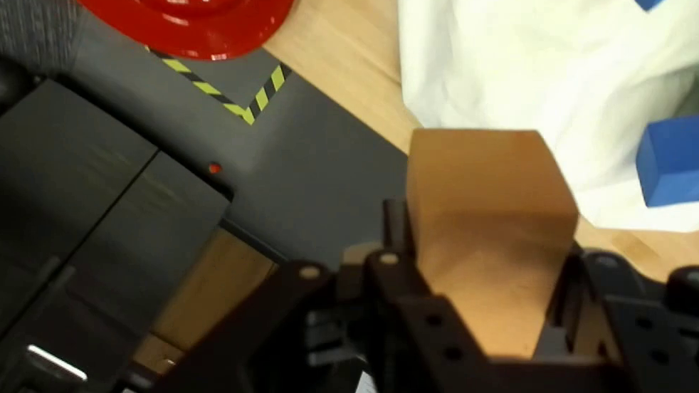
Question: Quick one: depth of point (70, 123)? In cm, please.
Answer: 229.1cm

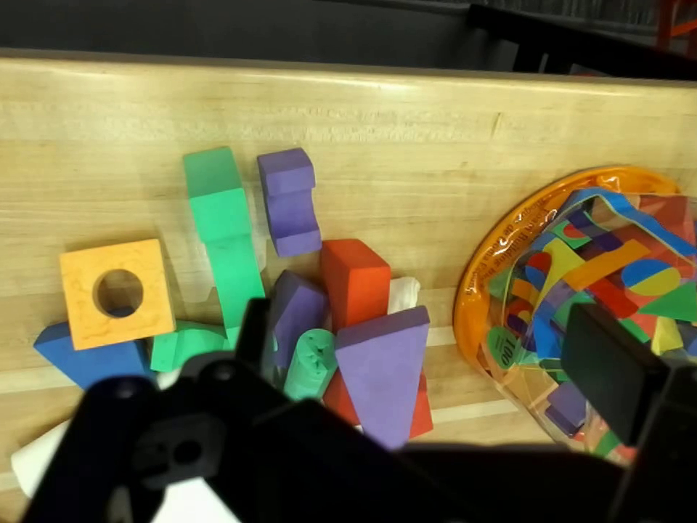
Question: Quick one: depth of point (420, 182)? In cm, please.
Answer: 48.1cm

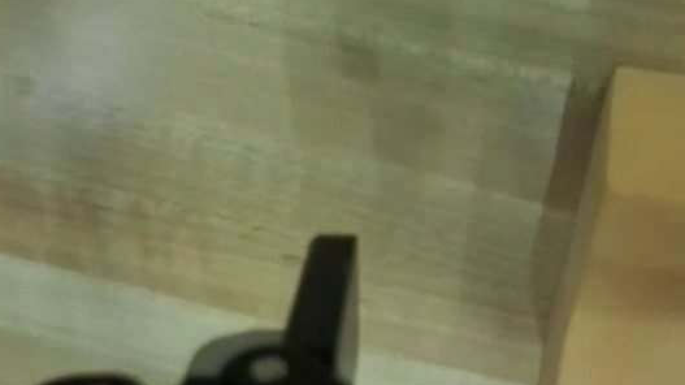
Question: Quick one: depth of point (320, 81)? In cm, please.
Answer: 18.0cm

